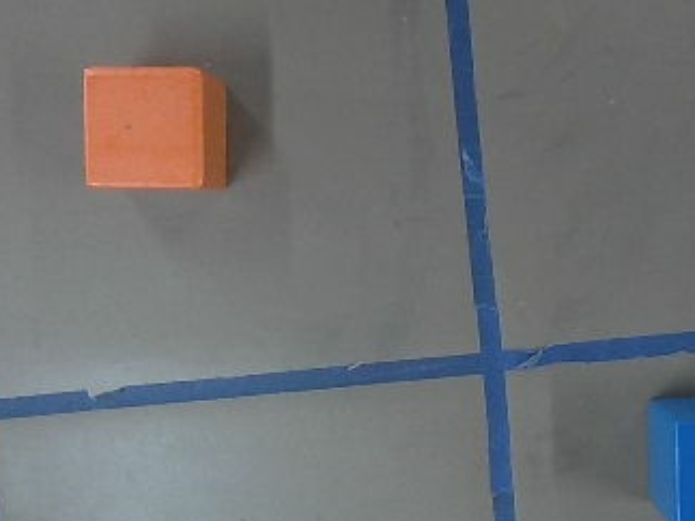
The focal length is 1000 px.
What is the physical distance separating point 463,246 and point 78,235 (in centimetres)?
17.7

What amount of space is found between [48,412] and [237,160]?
14.9 cm

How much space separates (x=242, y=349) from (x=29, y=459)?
115 millimetres

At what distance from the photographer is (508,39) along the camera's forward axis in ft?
1.468

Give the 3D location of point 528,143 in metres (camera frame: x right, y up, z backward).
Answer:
(0.081, 0.053, -0.449)

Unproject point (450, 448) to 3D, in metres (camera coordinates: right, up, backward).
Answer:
(0.048, -0.087, -0.460)

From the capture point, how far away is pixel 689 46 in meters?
0.441

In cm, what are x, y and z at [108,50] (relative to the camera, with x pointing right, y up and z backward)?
(-10.7, 9.4, -46.3)

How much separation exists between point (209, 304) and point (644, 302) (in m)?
0.199

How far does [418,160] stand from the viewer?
0.454 m

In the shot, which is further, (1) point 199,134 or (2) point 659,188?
(2) point 659,188

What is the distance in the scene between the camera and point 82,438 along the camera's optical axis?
0.474m

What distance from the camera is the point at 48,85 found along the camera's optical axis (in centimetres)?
46.6

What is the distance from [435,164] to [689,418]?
156 mm

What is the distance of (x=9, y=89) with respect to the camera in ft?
1.534

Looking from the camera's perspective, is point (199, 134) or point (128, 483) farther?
point (128, 483)

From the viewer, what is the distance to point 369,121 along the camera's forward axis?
45.5cm

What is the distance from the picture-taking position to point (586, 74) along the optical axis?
1.461 ft

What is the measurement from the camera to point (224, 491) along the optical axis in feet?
1.541

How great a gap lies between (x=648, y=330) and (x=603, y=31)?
0.135 m
